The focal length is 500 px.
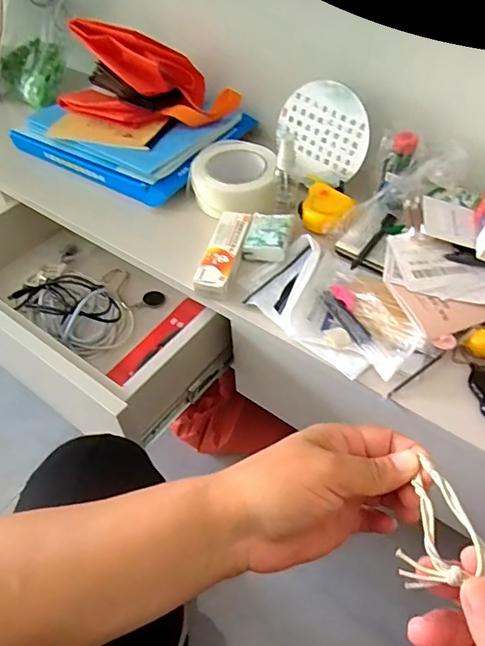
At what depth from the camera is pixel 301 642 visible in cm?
79.4

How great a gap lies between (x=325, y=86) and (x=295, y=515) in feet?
1.965

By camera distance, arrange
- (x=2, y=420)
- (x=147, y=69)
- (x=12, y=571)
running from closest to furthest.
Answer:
1. (x=12, y=571)
2. (x=147, y=69)
3. (x=2, y=420)

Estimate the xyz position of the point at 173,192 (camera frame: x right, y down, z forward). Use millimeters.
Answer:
(-104, -196, 749)

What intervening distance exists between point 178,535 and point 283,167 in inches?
19.36

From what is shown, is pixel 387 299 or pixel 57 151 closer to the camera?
pixel 387 299

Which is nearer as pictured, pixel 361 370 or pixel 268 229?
pixel 361 370

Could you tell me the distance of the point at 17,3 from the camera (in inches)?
40.51

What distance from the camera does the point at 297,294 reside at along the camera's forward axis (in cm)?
56.0

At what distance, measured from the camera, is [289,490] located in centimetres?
26.4

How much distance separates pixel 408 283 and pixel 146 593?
41.2cm

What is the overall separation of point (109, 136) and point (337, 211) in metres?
0.415

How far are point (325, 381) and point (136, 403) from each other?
0.295 metres

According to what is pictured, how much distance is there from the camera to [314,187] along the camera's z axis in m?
0.707

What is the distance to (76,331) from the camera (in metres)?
0.800

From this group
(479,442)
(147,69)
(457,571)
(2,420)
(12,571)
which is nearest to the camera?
(457,571)

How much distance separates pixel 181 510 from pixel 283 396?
1.634 feet

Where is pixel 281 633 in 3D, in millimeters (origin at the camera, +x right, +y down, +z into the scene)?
(62, 493, 790)

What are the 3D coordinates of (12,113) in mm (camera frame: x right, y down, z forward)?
(-548, -498, 1184)

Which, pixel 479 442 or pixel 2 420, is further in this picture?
pixel 2 420

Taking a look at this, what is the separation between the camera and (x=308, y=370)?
73.9cm

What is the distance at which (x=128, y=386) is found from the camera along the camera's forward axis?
58.6 centimetres

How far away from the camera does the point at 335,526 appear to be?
1.012 feet
